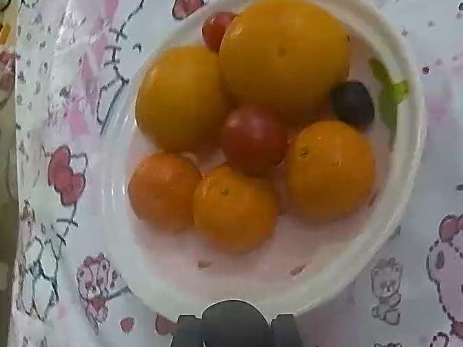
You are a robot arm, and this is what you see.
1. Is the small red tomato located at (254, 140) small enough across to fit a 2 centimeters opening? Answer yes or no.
no
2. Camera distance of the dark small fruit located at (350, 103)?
18.5 centimeters
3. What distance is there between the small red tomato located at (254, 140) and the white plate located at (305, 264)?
6.2 centimeters
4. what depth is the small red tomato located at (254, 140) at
18.8 centimeters
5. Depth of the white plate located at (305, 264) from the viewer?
19.6 centimeters
